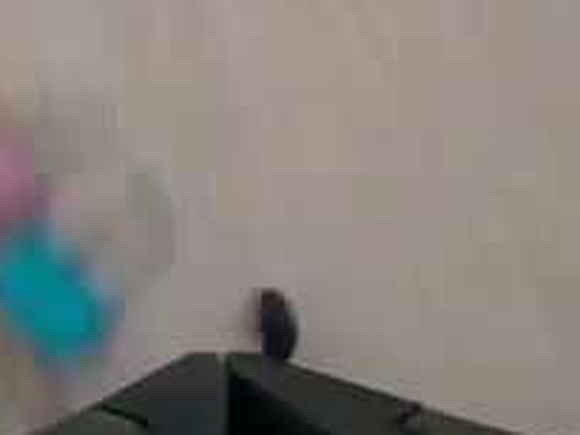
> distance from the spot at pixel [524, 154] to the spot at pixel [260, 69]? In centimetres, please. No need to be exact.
4 cm
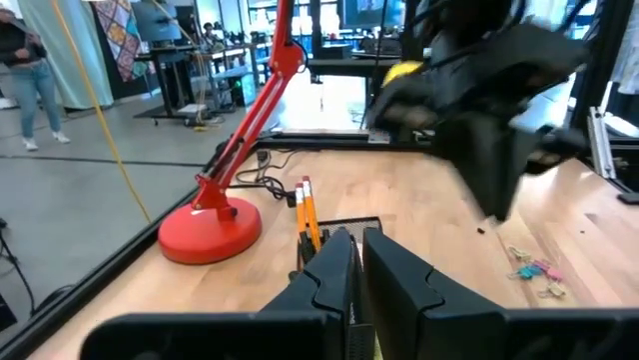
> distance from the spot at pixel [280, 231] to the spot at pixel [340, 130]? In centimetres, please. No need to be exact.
46 cm
